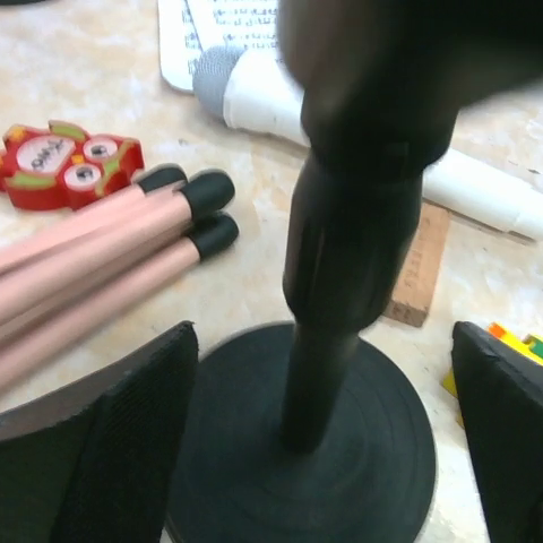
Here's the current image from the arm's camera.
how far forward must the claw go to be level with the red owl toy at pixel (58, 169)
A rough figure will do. Approximately 5 inches.
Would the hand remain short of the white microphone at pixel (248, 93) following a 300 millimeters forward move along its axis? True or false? False.
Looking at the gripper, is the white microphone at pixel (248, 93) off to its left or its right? Left.
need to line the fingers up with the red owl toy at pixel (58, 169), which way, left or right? Left.
